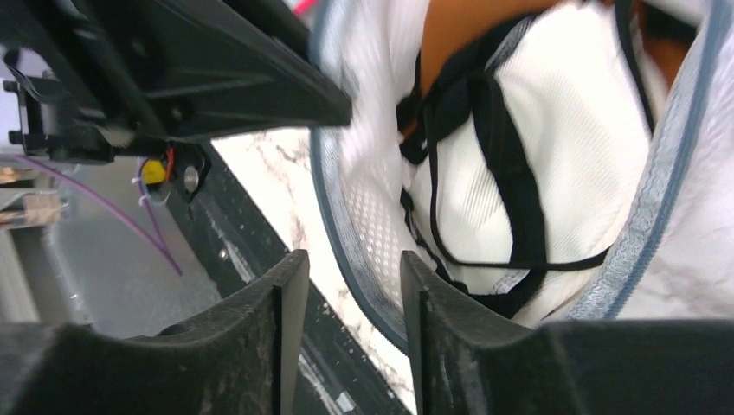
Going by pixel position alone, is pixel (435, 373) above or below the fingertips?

below

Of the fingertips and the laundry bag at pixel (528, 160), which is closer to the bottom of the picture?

the fingertips

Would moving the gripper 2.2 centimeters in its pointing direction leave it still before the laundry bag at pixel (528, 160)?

yes

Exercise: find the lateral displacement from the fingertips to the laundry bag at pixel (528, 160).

0.081 meters right

